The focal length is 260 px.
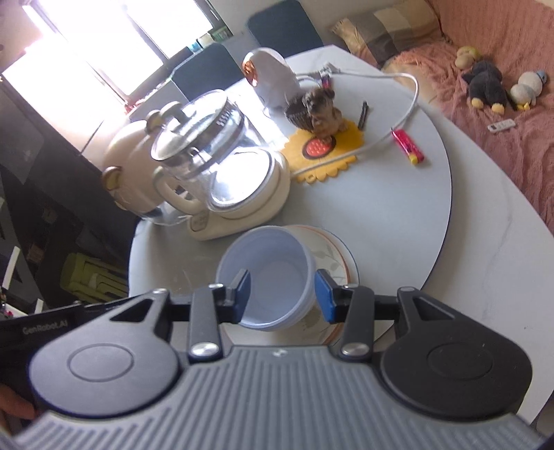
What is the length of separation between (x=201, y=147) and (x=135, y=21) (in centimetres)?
161.0

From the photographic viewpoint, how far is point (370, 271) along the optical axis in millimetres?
320

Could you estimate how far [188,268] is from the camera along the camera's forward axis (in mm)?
490

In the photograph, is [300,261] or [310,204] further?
[310,204]

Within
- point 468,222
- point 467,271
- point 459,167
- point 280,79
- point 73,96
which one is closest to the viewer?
point 467,271

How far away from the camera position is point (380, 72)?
1.861ft

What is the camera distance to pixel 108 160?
0.473 m

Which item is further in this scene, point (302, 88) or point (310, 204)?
point (302, 88)

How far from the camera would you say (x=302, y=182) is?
1.519ft

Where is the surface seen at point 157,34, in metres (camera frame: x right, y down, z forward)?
(-0.799, -1.171, 1.222)

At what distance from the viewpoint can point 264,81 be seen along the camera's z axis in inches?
22.58

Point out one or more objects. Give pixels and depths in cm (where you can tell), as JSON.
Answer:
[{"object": "red lighter", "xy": [408, 145], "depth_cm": 38.4}, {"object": "yellow sunflower mat", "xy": [325, 149], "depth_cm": 48.1}, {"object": "bowls", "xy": [266, 277], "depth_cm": 30.2}, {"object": "dog figurine", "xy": [318, 111], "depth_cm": 42.6}, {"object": "white cable", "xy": [416, 93]}]

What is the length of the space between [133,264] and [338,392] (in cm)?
70.4

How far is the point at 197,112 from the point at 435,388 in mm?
391

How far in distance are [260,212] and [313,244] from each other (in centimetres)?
11.5

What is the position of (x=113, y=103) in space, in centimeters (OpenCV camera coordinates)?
(-113.5, -75.7, 136.0)

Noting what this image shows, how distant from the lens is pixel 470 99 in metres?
0.780

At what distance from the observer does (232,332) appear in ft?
1.086
